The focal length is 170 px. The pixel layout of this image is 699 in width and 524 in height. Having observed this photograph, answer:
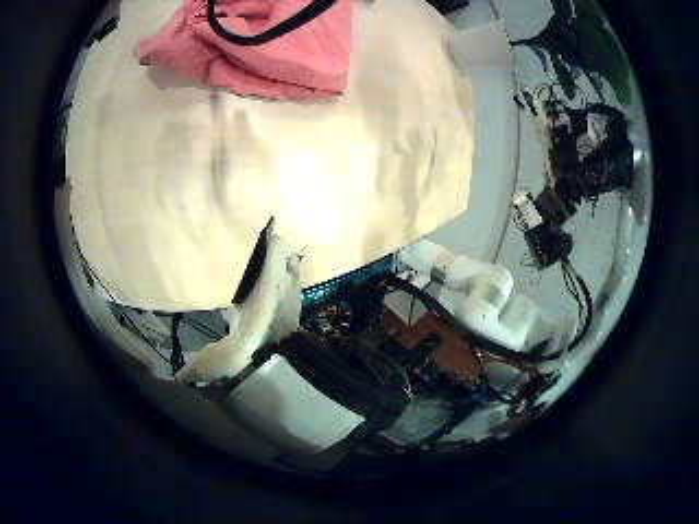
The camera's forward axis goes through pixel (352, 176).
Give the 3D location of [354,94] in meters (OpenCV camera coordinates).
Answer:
(0.005, -0.139, 0.262)

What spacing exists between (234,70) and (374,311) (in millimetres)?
706

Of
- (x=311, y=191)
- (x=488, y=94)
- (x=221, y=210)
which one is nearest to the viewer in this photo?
(x=221, y=210)

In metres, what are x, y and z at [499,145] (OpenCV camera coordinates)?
(0.895, -0.193, 0.779)

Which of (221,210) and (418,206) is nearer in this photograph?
(221,210)

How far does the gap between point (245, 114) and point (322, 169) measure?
13.4 centimetres

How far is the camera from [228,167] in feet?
0.592

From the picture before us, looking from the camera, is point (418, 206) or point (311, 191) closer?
point (311, 191)

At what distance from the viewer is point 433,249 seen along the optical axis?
1.278 ft

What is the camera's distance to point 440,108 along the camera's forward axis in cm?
40.3

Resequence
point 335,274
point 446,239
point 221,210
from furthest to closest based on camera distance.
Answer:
point 446,239
point 335,274
point 221,210

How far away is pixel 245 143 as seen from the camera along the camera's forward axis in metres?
0.189

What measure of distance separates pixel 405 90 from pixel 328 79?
0.692ft

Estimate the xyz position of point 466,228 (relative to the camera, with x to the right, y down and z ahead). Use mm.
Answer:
(824, 370, 1012)

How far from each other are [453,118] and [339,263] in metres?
0.511

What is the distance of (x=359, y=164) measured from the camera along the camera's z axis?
288 mm

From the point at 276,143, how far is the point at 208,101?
0.108m

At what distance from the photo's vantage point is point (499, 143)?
0.776 metres

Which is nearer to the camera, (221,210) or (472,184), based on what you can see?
(221,210)

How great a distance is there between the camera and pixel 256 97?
18.5 cm

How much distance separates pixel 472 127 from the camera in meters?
0.549

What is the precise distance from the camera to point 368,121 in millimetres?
284

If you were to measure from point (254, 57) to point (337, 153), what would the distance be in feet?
0.578
